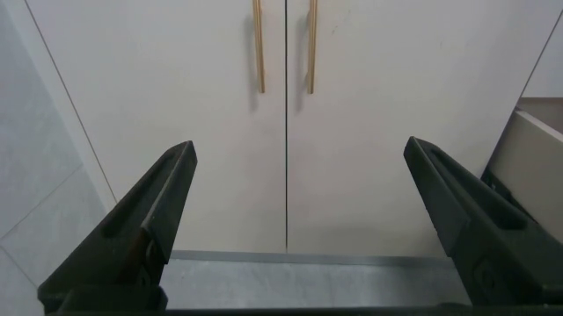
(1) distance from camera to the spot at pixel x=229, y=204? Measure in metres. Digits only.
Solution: 0.67
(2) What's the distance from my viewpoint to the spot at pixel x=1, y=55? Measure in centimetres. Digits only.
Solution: 44
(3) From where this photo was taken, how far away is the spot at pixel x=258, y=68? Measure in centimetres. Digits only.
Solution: 45
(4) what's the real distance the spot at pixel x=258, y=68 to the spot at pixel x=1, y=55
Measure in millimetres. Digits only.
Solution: 396
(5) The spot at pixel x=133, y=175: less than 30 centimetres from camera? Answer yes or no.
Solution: No.
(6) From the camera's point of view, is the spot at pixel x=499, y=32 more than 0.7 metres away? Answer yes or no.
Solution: No.
